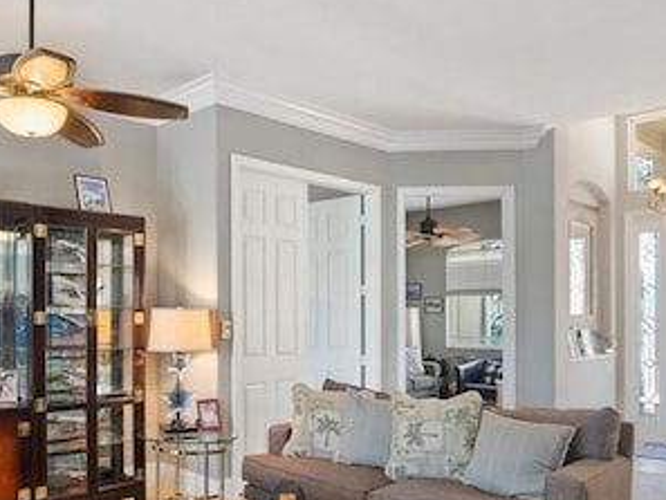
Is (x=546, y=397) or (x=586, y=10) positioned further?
(x=546, y=397)

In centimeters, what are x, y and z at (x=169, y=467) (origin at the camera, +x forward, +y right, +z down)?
(469, -123, 163)

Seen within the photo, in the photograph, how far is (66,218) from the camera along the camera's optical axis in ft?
12.8

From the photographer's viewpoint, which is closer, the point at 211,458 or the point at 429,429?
the point at 429,429

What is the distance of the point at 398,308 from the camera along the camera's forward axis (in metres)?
5.82

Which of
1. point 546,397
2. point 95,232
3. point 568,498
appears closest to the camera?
point 568,498

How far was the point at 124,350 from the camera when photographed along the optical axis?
425cm

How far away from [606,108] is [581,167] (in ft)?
5.00

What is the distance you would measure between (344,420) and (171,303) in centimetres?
173

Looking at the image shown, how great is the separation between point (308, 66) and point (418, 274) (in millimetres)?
5510

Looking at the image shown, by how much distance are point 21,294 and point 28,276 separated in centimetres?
13

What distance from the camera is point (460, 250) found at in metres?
9.05

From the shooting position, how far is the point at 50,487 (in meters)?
3.69

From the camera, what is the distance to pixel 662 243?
734 cm

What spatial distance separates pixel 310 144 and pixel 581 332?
3.49m

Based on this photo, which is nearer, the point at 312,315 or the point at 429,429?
the point at 429,429

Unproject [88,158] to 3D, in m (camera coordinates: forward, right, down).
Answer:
(4.51, -1.72, -0.64)

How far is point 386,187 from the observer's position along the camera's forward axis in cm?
604

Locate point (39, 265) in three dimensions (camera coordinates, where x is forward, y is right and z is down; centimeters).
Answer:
(373, -176, 9)

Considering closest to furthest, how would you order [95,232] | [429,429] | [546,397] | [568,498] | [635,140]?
1. [568,498]
2. [429,429]
3. [95,232]
4. [546,397]
5. [635,140]

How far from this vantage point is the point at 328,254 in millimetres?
6133

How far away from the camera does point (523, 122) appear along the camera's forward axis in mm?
5851

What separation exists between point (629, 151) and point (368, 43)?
453 cm
